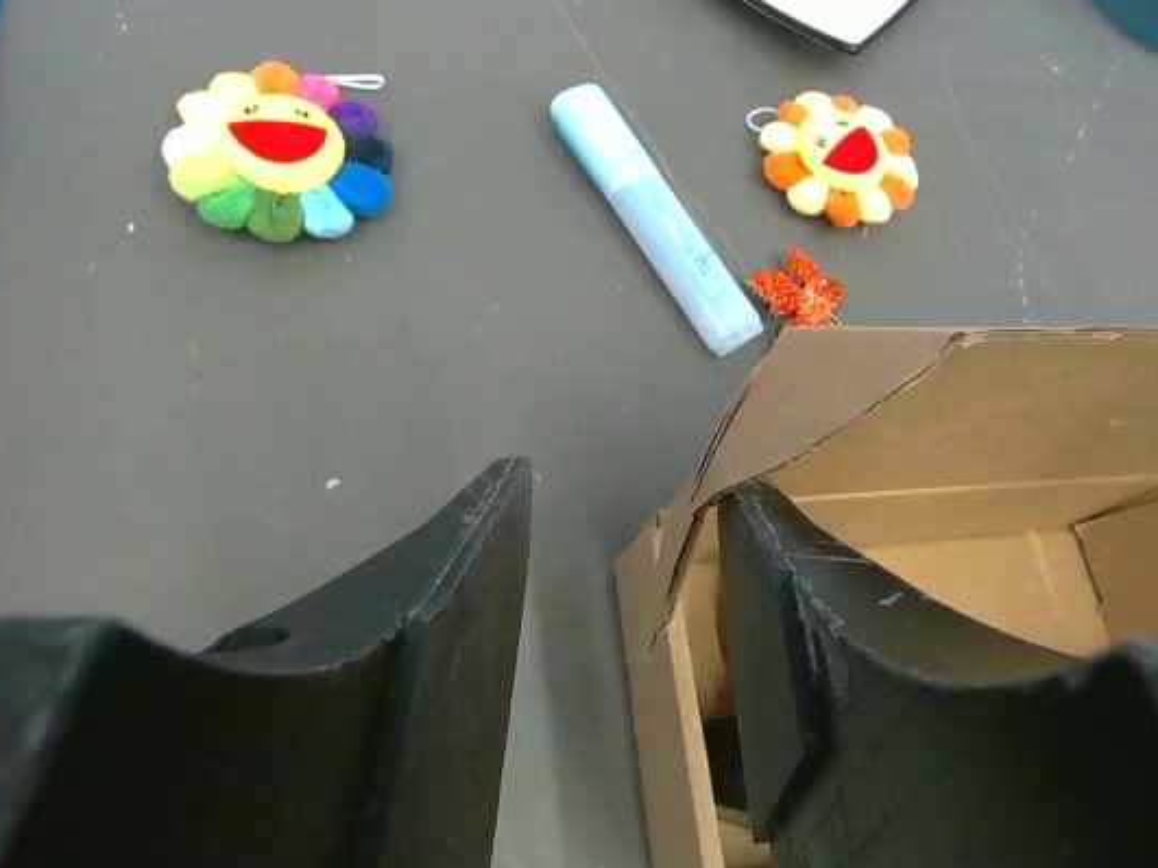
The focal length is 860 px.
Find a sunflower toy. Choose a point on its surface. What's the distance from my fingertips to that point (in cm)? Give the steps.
Where the fingertips would meet: pixel (620, 477), depth ≈ 14.9 cm
Sunflower toy: pixel (282, 160), depth ≈ 27.3 cm
Ahead = object depth - fingertip depth = 27.3 - 14.9 = 12.4 cm
Right of the fingertips ≈ -10.8 cm
Down from the fingertips ≈ -8.6 cm
Straight-line distance = √(ahead² + right² + down²) = √(12.4² + (-10.8)² + (-8.6)²) = 18.6 cm
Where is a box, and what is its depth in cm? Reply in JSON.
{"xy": [1036, 476], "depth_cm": 23.6}
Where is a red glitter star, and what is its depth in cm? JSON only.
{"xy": [794, 291], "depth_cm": 32.4}
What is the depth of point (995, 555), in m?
0.294
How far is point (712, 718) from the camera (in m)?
0.254
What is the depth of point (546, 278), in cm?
30.6
